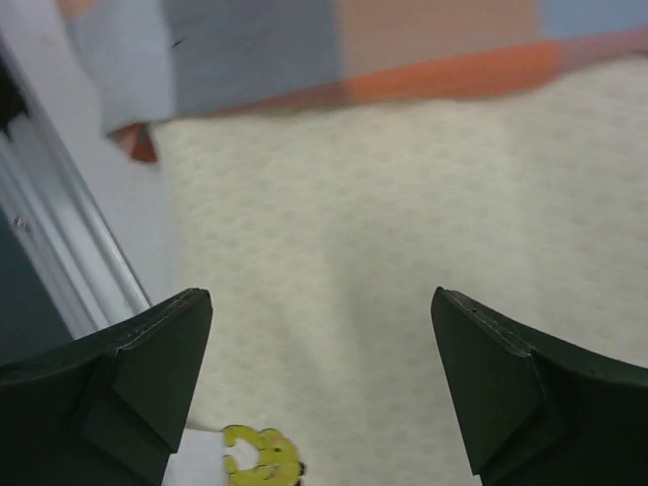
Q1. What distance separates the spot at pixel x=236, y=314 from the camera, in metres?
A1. The spot at pixel x=236, y=314 sits about 0.250 m away.

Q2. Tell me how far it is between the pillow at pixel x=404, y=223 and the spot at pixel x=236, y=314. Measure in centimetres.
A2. Roughly 11.7 cm.

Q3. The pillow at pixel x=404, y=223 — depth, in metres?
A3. It's 0.225 m away.

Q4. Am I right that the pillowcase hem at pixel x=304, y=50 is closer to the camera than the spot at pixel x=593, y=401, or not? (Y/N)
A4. N

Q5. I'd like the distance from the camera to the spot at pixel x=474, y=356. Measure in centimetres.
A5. Its depth is about 10.9 cm.

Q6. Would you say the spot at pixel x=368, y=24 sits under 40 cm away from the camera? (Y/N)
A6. Y

